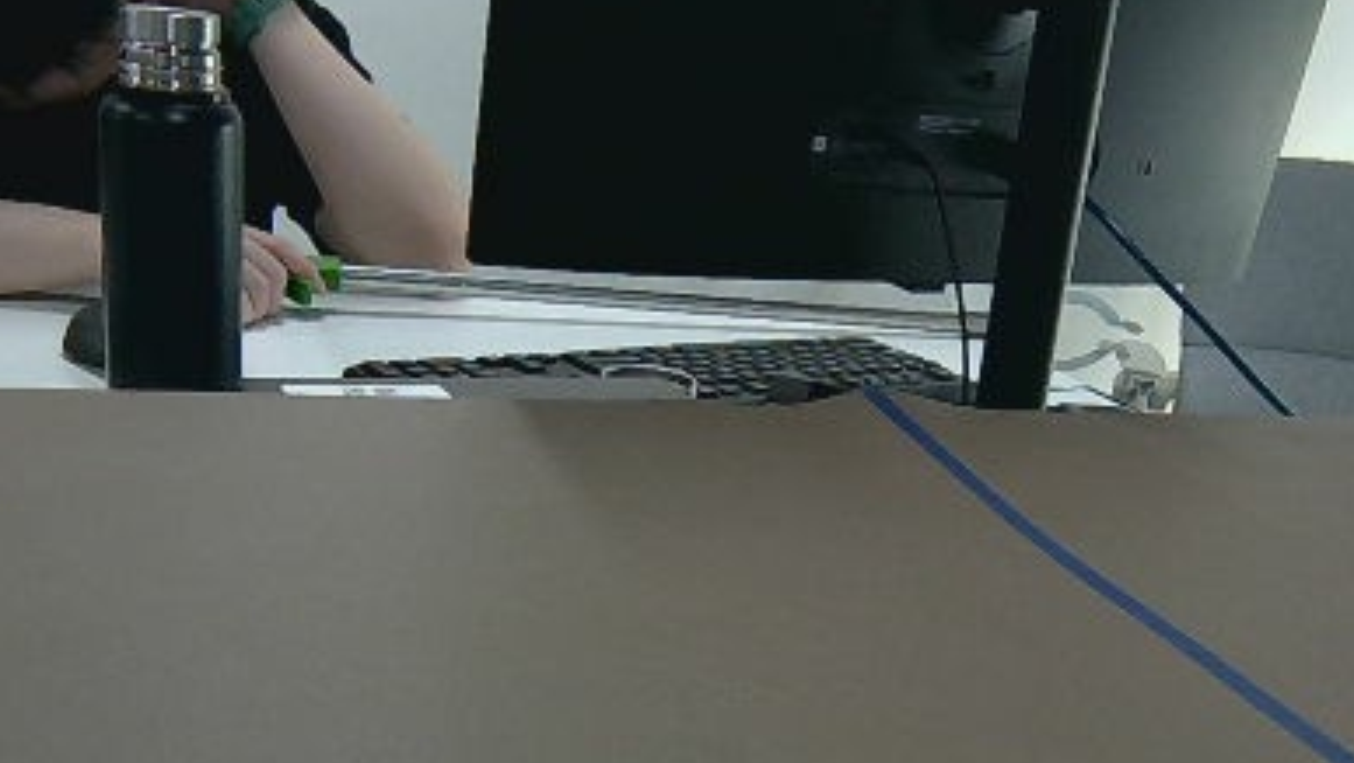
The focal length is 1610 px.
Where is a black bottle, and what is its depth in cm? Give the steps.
Pixel: (173, 141)
Opposite edges: (103, 197), (239, 197)
Size in pixels = 239 - 103 = 136 px
Real size ≈ 6.7 cm
Distance from the camera = focal length · real size / size in pixels = 1610 · 6.7 / 136 = 79.3 cm
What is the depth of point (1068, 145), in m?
0.80
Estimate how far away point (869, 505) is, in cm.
61.1
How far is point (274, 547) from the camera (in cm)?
50.4
